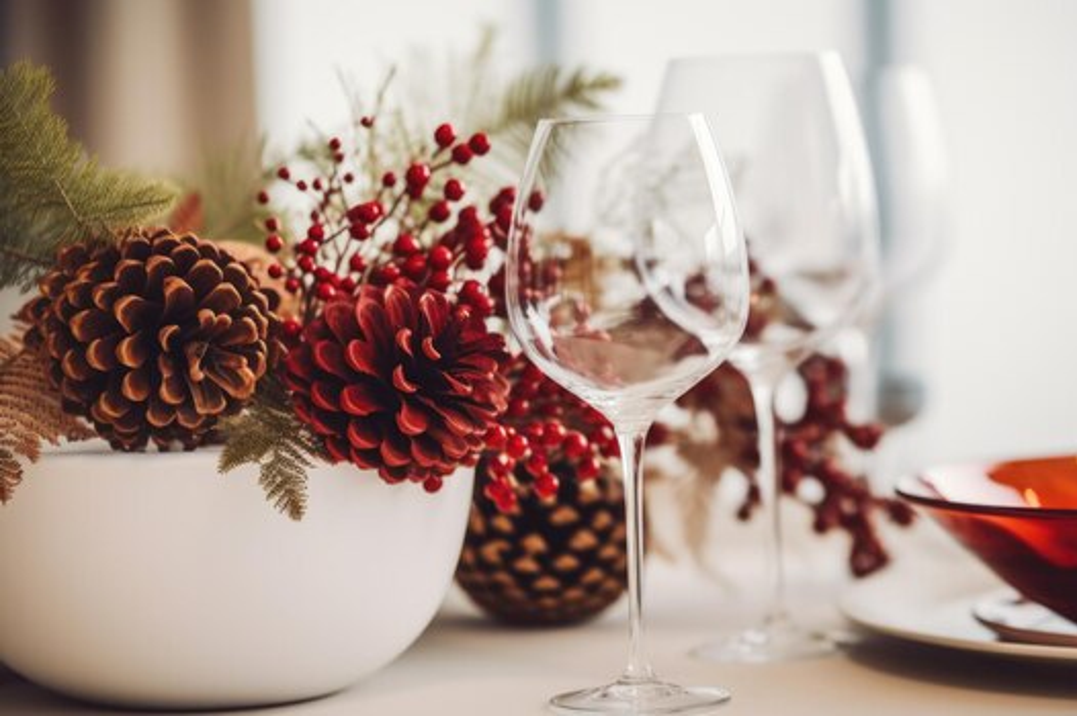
| est. distance the wine glass base at (768, 645) to the wine glass stem at (635, 553) | 5.2 in |
| the wine glass at (787, 254) size along longest axis | 9.7 in |
| the evergreen sprig at (273, 449) aperture needed | 1.3 in |
| farther one between the pine cone at (152, 336) and the wine glass base at (768, 645) | the wine glass base |
| the evergreen sprig at (273, 449)–the pine cone at (152, 336) distance | 2.2 in |
